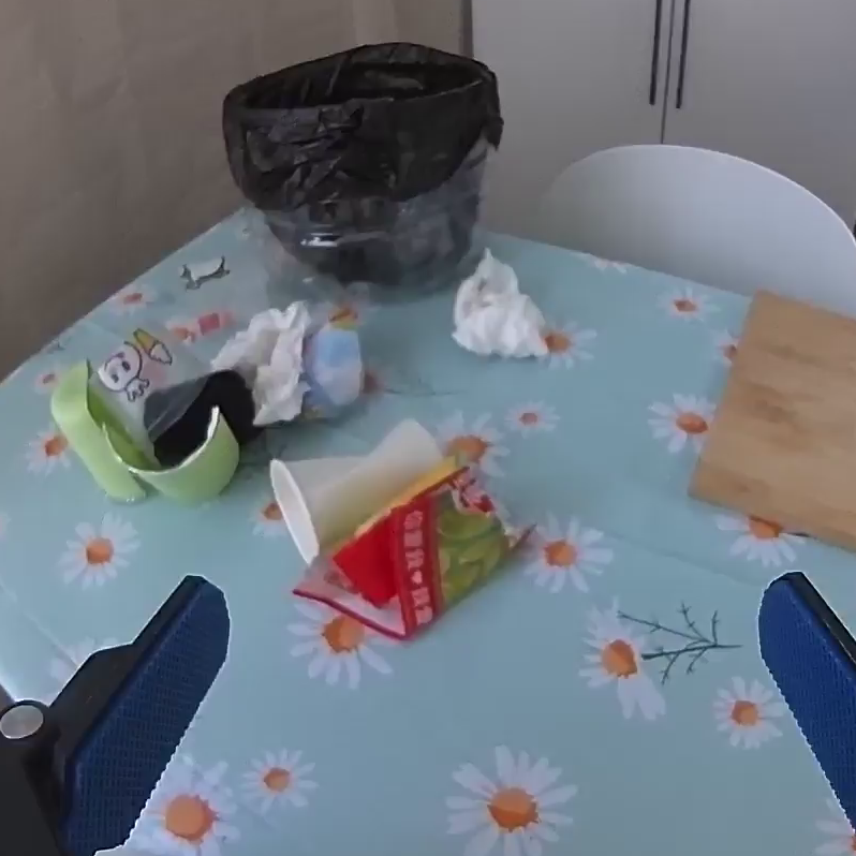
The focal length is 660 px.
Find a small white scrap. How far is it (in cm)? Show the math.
Location: (496, 320)
Edges: (455, 304), (533, 304)
Apparent size = 533 − 455 = 78 px
True size ≈ 6.3 cm
Depth = focal length × true size ÷ apparent size = 660 × 6.3 ÷ 78 = 53.3 cm
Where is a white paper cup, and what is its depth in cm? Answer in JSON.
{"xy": [328, 499], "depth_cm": 33.2}
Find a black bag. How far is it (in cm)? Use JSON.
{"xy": [358, 156], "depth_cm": 45.1}
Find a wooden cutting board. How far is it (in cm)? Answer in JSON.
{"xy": [836, 416], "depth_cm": 43.4}
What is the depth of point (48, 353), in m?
0.546
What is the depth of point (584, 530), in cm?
39.2
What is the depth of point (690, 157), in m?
0.688
